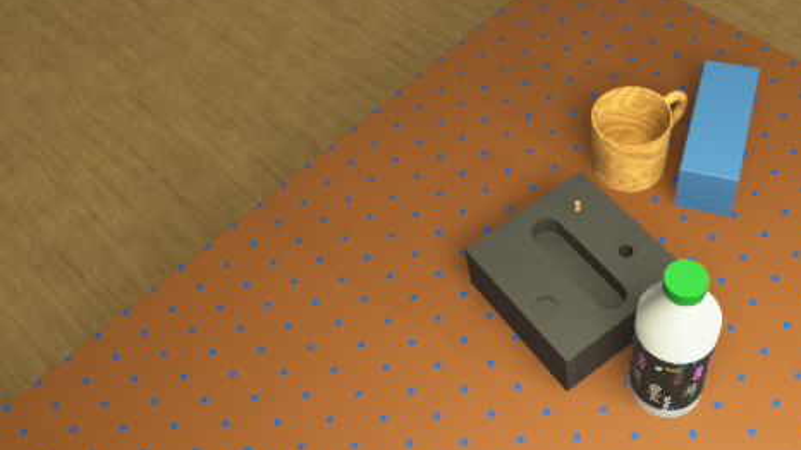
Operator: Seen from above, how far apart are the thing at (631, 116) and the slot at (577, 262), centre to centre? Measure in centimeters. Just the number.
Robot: 16
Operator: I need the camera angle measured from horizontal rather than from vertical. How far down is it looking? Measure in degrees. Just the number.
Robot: 55
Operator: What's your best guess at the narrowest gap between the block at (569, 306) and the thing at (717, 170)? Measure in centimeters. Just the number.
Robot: 7
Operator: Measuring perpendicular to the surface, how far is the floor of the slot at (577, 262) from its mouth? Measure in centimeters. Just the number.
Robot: 2
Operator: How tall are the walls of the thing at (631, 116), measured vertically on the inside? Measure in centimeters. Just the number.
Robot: 7
